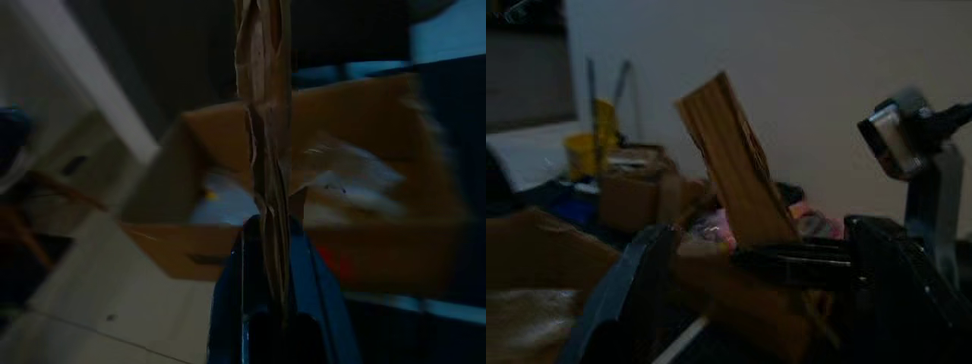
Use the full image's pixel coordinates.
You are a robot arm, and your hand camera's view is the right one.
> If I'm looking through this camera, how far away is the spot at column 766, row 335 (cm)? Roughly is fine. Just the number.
85
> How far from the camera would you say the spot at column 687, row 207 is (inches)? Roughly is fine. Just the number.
45
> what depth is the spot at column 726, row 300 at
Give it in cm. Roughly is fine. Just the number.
87
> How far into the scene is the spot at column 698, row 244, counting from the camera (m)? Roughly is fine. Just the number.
0.82
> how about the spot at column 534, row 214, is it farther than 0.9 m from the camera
No.
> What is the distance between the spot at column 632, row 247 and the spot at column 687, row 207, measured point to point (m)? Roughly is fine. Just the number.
1.08
